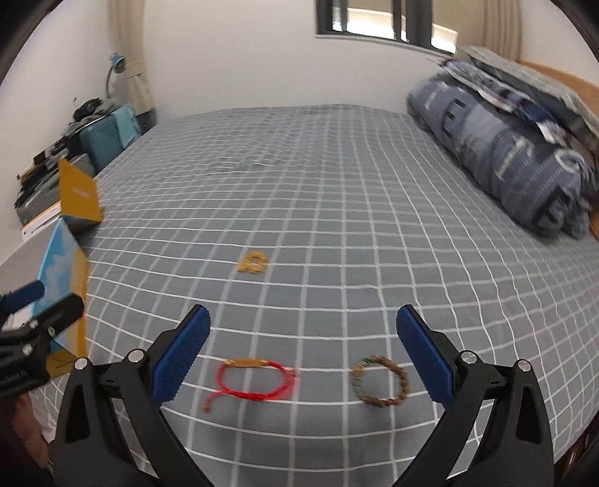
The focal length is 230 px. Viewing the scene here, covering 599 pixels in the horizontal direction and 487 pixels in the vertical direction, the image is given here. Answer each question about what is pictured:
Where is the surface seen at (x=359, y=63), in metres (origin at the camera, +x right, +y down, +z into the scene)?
(0.247, -0.847, 0.817)

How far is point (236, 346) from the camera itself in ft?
0.74

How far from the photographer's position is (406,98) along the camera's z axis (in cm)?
90.0

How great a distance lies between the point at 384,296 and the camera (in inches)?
10.91

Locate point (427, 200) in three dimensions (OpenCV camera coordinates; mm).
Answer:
(275, -100, 467)

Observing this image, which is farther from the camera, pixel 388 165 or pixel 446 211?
pixel 388 165

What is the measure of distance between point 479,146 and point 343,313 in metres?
0.62

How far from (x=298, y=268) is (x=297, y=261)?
13mm

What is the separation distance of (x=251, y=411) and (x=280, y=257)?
21.1 centimetres

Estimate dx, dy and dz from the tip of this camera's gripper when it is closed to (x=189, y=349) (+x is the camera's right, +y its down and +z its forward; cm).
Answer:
(-5.1, 0.9, -4.6)

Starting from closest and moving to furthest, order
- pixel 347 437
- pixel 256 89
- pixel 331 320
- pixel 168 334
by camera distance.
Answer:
pixel 168 334 < pixel 347 437 < pixel 331 320 < pixel 256 89

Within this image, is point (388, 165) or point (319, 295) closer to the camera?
point (319, 295)

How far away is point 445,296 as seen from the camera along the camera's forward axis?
10.54 inches

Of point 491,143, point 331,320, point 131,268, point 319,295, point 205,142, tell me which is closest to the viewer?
point 331,320

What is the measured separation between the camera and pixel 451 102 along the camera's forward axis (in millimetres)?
579

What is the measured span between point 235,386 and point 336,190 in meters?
0.43

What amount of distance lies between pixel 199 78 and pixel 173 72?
18.7 cm

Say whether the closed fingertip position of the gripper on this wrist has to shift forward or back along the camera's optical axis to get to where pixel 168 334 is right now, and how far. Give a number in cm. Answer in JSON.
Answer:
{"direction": "back", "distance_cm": 5.1}

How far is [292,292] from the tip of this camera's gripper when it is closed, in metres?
0.16

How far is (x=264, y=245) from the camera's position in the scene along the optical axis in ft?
1.15

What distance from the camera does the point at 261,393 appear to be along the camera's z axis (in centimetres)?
18.9

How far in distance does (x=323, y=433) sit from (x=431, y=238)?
1.109 feet

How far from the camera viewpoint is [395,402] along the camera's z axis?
6.97 inches

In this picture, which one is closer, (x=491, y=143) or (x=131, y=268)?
(x=131, y=268)

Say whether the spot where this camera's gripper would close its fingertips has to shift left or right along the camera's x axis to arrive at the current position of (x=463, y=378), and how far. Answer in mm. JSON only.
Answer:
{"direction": "right", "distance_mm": 52}

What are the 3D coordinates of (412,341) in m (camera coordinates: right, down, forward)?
(0.049, 0.045, 0.093)

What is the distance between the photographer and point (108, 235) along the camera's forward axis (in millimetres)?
374
